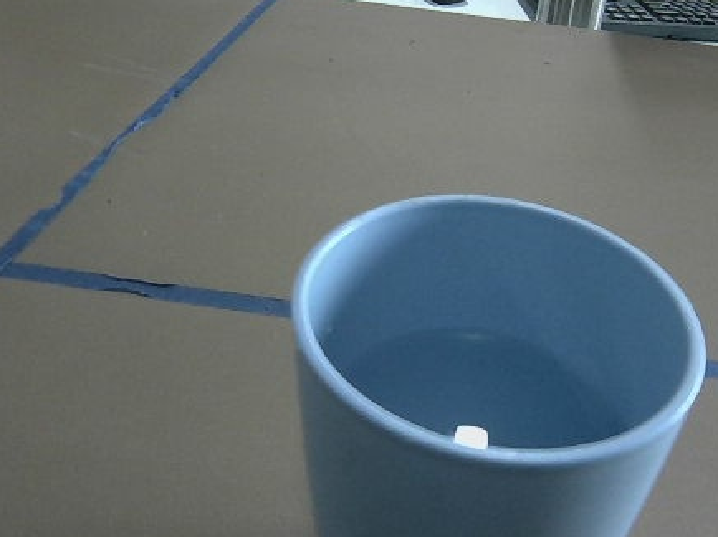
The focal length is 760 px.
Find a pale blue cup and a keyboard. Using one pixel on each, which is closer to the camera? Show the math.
Pale blue cup: pixel (495, 316), depth ~ 19.2 cm
Keyboard: pixel (712, 19), depth ~ 97.2 cm
Depths: 19.2 < 97.2
Closer: pale blue cup
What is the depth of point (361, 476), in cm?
13.1
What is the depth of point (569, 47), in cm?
59.2
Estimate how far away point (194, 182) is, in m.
0.376
